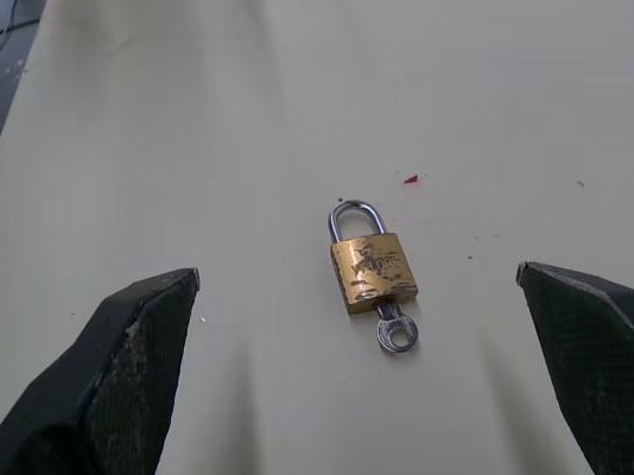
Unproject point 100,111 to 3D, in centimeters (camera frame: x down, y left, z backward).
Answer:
(-5.5, 9.4, -20.1)

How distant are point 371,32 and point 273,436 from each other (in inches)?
8.06

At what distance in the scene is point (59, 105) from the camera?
0.201 m

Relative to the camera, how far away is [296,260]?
166 mm

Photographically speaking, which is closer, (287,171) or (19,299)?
(19,299)

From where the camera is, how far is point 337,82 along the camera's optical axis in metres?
0.221

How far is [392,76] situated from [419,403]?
0.155 metres

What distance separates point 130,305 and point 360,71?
0.186 m

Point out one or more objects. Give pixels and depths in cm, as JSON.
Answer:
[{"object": "silver shackle", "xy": [354, 217], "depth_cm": 17.9}, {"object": "key", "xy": [395, 330], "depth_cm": 15.3}]

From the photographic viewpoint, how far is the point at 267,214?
17.6 cm

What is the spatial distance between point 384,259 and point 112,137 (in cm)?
12.4

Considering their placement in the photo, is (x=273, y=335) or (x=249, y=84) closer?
(x=273, y=335)

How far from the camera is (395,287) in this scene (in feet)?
0.494

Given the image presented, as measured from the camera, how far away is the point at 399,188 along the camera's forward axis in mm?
188

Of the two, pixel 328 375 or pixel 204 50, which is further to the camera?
pixel 204 50

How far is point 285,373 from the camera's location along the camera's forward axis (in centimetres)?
14.3

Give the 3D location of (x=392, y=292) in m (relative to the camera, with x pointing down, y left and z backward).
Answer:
(0.018, -0.024, -0.150)

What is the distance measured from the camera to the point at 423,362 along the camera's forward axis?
149mm
